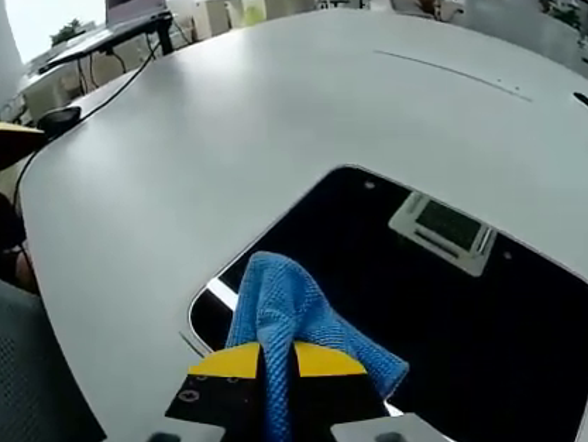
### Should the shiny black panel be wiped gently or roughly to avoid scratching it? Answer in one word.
Gently

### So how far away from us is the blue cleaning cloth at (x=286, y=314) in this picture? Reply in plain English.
It's roughly 0.114 metres from the lens.

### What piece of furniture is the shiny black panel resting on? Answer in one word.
Table

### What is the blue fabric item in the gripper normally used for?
Wiping surfaces clean

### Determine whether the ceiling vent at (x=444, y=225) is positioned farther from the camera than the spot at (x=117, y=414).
yes

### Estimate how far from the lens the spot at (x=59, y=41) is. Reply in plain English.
Somewhere near 1.715 metres.

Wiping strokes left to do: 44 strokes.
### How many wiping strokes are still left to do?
There are 44 strokes left to do.

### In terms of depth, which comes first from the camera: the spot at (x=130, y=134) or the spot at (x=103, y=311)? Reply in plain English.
Going with the spot at (x=103, y=311).

